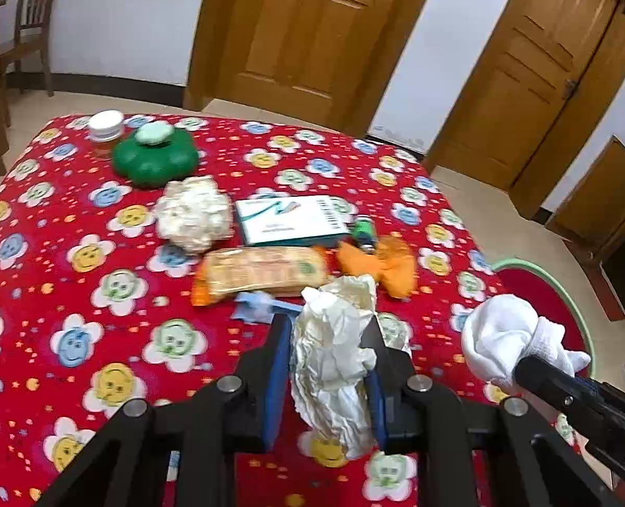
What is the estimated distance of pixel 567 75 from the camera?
1.294m

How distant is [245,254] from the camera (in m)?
0.229

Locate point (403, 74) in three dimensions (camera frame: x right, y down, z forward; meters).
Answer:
(0.424, -0.847, 1.298)

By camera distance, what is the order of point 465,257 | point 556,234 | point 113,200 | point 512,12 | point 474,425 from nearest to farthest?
point 474,425, point 113,200, point 465,257, point 512,12, point 556,234

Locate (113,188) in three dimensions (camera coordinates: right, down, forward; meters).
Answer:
(-0.192, -0.060, 0.258)

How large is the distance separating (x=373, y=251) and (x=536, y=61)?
1.972m

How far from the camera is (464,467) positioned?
0.152 feet

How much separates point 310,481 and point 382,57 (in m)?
1.560

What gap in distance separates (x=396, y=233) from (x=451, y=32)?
136.8 centimetres

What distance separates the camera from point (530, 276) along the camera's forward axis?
42.9 cm

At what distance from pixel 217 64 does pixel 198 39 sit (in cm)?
27.0

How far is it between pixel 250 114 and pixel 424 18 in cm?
103.6

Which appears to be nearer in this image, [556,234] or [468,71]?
[468,71]

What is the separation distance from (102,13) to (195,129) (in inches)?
63.07

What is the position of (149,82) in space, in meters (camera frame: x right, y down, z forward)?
(-0.887, -0.901, 1.363)

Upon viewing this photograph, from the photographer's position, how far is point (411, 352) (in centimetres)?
23.3

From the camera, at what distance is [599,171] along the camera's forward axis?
1.456 m

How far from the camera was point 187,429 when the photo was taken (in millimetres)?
59

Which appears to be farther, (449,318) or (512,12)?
(512,12)

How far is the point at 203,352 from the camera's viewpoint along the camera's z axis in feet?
0.624

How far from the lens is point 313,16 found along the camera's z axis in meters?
1.287

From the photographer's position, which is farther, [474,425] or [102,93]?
[102,93]

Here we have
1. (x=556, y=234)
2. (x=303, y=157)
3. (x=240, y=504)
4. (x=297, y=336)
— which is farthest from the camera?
(x=556, y=234)
